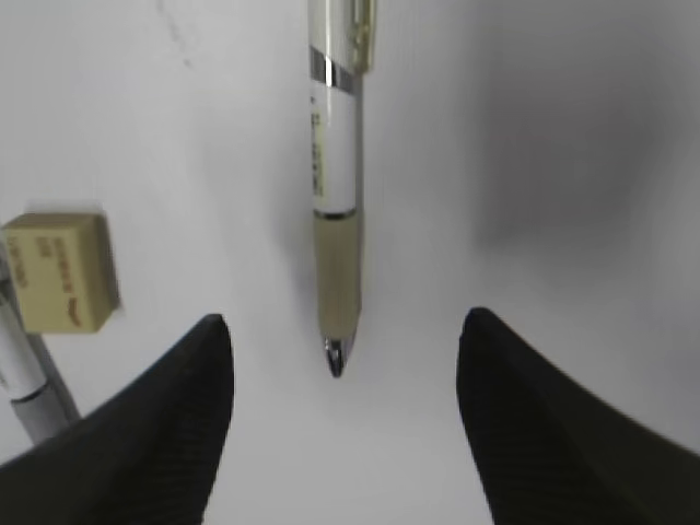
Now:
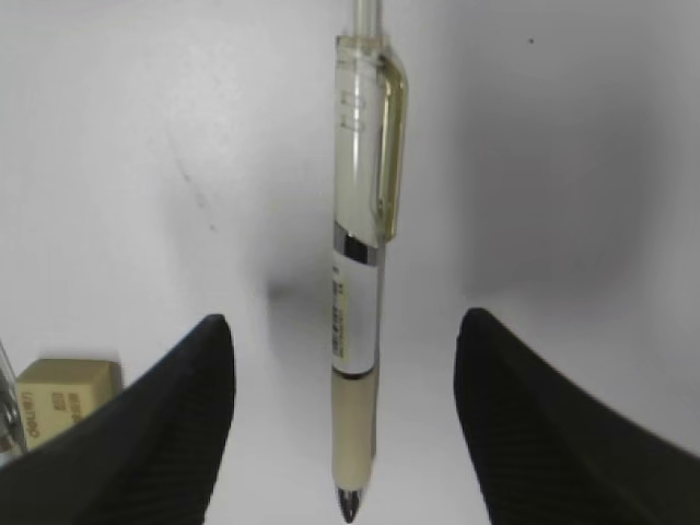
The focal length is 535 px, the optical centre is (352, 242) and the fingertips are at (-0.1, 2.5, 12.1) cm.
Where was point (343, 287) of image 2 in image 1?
[320, 117]
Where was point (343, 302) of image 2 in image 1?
[321, 135]
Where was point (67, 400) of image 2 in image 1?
[53, 246]
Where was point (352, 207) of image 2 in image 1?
[327, 28]
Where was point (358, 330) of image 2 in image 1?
[337, 164]
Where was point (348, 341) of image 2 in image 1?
[327, 178]
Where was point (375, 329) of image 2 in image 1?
[356, 167]
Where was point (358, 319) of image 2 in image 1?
[337, 152]
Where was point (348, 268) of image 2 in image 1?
[324, 96]
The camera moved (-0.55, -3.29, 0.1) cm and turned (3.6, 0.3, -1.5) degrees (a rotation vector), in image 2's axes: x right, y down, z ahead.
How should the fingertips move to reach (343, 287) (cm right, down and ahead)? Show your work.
Match in image 1: (320, 117)
Lens distortion: small
Corrected for the turn = (320, 117) rotated by (-3.6, -0.3, 1.5) degrees = (320, 151)
Parallax in y = 151 − 287 = -136 px
Pixels from centre = 151 − 242 = -91 px
Depth = (focal length × move down − pixels from centre × move ahead) ÷ parallax = (535 × (-3.29) − (-91) × 0.1) ÷ (-136) = (-1760.15 − (-9.1)) ÷ (-136) = -1751.05 ÷ (-136) = 12.9 cm
Right of the camera = (x − centre x) × depth ÷ focal length = (343 − 352) × 12.9 ÷ 535 = -0.2 cm
Down from the camera = (y − centre y) × depth ÷ focal length = (287 − 242) × 12.9 ÷ 535 = 1.1 cm
From the fingertips = (right, down, depth) − fingertips = (-0.2, 1.1, 12.9) − (-0.1, 2.5, 12.1) = (-0.1, -1.4, 0.8) cm
Between the fingers? maybe
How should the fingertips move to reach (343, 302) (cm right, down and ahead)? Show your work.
Match in image 1: (321, 135)
Lens distortion: small
Corrected for the turn = (321, 135) rotated by (-3.6, -0.3, 1.5) degrees = (321, 169)
Parallax in y = 169 − 302 = -133 px
Pixels from centre = 169 − 242 = -73 px
Depth = (focal length × move down − pixels from centre × move ahead) ÷ parallax = (535 × (-3.29) − (-73) × 0.1) ÷ (-133) = (-1760.15 − (-7.3)) ÷ (-133) = -1752.85 ÷ (-133) = 13.2 cm
Right of the camera = (x − centre x) × depth ÷ focal length = (343 − 352) × 13.2 ÷ 535 = -0.2 cm
Down from the camera = (y − centre y) × depth ÷ focal length = (302 − 242) × 13.2 ÷ 535 = 1.5 cm
From the fingertips = (right, down, depth) − fingertips = (-0.2, 1.5, 13.2) − (-0.1, 2.5, 12.1) = (-0.1, -1.0, 1.1) cm
Between the fingers? maybe
